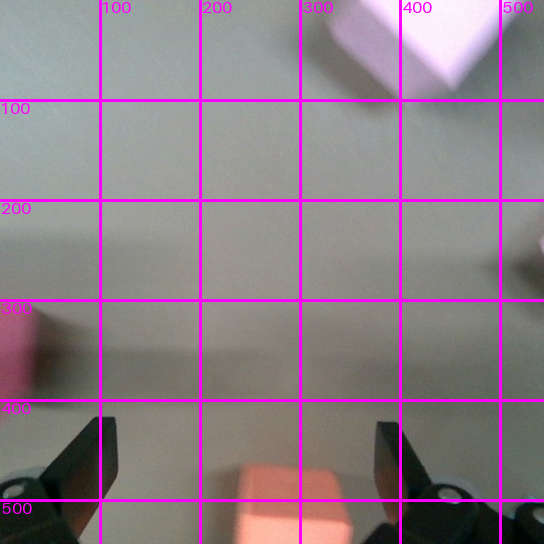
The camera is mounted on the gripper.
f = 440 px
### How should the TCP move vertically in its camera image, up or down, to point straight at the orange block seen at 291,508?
Down

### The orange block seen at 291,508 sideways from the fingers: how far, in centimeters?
Right 2 cm

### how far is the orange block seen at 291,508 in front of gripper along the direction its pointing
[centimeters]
9 cm

